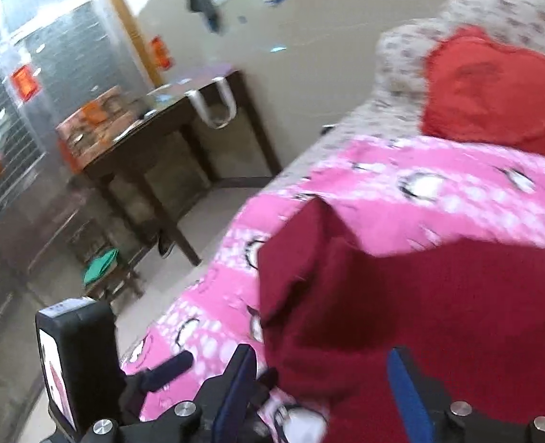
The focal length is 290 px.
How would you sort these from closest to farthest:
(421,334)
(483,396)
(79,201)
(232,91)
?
1. (483,396)
2. (421,334)
3. (232,91)
4. (79,201)

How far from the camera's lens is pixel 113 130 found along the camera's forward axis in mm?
1682

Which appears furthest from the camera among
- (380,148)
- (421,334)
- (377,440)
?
(380,148)

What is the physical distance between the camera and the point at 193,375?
0.273 metres

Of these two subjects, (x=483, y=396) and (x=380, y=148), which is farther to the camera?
(x=380, y=148)

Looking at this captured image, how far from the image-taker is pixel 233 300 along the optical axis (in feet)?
1.073

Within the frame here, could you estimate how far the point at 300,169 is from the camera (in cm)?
67.2

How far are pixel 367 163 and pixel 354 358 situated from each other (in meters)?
0.397

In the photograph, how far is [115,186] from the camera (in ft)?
6.198

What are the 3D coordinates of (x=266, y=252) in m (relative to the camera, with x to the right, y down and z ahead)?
(-0.007, 0.035, 0.326)

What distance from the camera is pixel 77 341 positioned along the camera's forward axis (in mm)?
90

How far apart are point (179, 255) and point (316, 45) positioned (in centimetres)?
141.0

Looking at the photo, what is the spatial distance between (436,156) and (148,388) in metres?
0.395

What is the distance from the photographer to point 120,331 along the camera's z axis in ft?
4.749

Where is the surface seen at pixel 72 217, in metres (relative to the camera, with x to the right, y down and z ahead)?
(-1.432, -0.105, 1.754)

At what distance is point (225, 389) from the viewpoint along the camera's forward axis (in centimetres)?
8.0

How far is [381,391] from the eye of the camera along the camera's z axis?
177 mm

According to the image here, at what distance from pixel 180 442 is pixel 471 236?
268 millimetres

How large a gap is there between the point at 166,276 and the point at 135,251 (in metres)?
0.615

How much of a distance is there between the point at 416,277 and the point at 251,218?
0.267m

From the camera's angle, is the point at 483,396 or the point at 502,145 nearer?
the point at 483,396

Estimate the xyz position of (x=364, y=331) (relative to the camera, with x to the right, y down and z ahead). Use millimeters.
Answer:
(72, 85, 211)

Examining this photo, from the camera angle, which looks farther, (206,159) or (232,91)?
(206,159)
